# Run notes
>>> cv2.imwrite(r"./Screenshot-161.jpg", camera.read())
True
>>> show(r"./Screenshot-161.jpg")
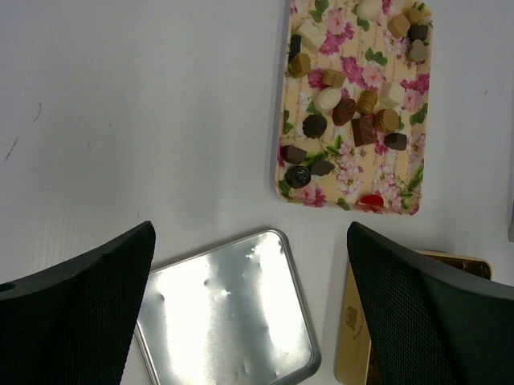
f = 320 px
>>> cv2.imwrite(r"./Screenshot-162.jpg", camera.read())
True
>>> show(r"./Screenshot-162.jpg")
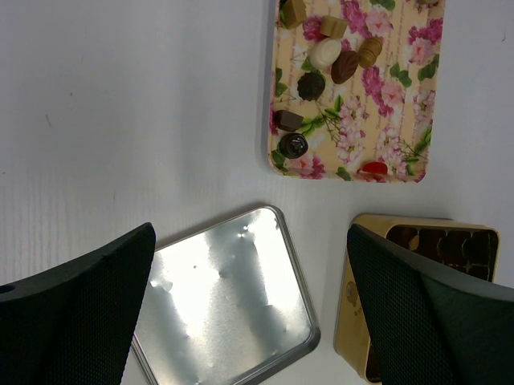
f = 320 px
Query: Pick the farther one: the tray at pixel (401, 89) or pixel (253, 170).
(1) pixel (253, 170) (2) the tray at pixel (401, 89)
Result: 2
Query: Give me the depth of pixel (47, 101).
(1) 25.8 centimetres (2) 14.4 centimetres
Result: 1
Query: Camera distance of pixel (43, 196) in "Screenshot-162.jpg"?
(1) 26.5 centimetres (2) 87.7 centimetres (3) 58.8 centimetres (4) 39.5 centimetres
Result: 1
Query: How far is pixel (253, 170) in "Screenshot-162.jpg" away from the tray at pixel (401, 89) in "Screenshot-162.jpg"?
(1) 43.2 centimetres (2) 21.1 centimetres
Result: 2
